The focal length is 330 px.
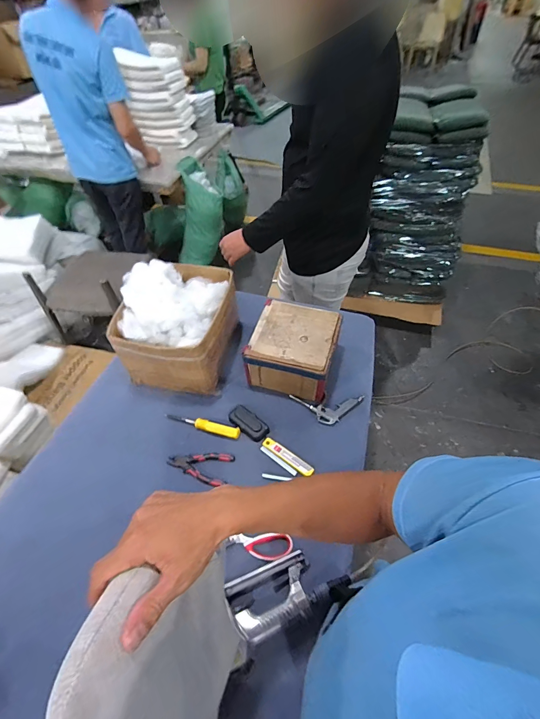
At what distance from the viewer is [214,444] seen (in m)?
0.805

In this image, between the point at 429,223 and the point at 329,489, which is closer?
the point at 329,489

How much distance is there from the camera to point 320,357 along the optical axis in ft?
2.694

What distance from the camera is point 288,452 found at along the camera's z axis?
780 mm

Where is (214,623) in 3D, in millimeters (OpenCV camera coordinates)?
(-66, 315, 395)

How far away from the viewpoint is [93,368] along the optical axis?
1.800 meters

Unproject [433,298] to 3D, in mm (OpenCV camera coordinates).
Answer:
(1041, -390, 2109)

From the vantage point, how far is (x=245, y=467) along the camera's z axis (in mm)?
772

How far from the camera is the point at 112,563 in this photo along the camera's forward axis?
0.998ft

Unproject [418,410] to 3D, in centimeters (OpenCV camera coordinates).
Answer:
(76.4, 26.2, 171.2)

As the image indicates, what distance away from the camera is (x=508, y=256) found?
222.3 cm

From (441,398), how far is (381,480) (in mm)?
1522

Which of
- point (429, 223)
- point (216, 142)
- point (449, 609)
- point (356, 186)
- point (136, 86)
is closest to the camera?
point (449, 609)

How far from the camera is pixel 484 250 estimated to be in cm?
231.1

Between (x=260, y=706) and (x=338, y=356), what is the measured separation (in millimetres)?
766

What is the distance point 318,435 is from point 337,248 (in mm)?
640

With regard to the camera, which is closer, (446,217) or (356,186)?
(356,186)

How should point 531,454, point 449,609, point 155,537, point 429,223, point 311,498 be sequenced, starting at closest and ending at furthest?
point 449,609
point 155,537
point 311,498
point 531,454
point 429,223

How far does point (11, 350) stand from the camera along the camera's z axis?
6.104 ft

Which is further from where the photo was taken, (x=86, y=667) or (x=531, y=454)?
(x=531, y=454)

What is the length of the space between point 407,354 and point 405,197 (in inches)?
34.26

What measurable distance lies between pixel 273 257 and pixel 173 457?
6.358 ft

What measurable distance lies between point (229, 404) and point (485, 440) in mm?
1348
